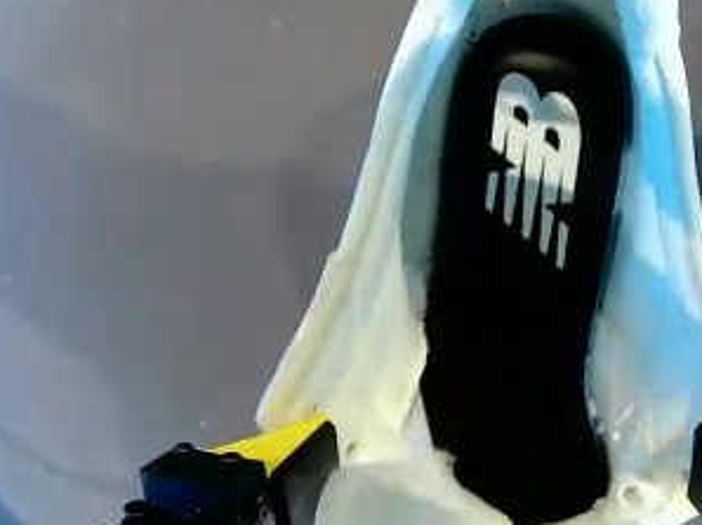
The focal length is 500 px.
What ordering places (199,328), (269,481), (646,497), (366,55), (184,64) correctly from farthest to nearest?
1. (199,328)
2. (184,64)
3. (366,55)
4. (646,497)
5. (269,481)

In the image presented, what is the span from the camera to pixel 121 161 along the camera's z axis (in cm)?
22.5

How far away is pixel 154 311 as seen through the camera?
0.23m

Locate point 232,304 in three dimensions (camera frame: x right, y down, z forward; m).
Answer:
(-0.055, 0.019, 0.221)

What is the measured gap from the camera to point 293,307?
21.4 cm

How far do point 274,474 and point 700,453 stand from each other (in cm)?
8.5

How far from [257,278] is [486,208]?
4.27 inches

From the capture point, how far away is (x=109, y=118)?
0.732 feet

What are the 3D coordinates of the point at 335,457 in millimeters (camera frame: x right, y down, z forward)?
(-6, 44, 109)

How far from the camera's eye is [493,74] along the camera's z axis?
0.14m

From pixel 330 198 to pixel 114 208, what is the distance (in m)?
0.12

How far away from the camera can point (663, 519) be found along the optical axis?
10.1cm

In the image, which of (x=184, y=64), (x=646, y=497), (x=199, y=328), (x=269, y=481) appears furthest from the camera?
(x=199, y=328)

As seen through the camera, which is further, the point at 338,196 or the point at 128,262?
the point at 128,262

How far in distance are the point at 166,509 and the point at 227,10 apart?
19.7 cm

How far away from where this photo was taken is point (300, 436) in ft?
0.32

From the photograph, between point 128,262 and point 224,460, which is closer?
point 224,460

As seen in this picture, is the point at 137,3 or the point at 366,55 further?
the point at 137,3

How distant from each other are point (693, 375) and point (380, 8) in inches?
6.82

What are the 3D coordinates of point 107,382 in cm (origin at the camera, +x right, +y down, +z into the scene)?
(-14.3, 6.5, 25.2)

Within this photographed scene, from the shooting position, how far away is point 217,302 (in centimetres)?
22.3

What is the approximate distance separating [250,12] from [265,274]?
0.11 m

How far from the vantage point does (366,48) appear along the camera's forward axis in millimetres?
187
